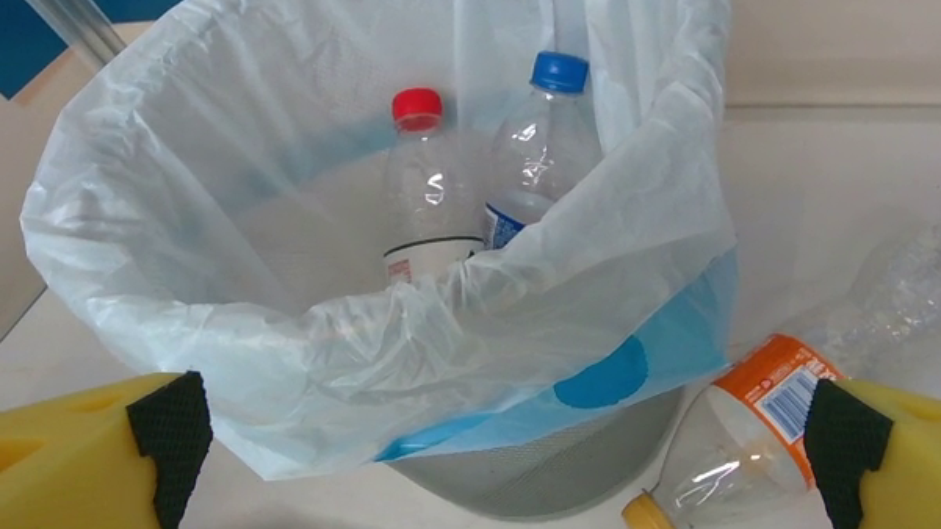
(1) how far in front of the tool tip is the red-capped bottle at 417,180, along the approach
(in millimeters) Digits only.
Solution: 272
(2) How far does the hand have to reach forward to get level with the bin at 595,453? (in millimeters) Digits only.
Solution: 152
(3) I want to know the distance between the gripper fingertips and the blue-capped bottle at 542,149. (in millimeters) Digits only.
Solution: 260
(4) does the gripper need to shift left to line up with the bin at 595,453
Reply YES or NO.
Solution: NO
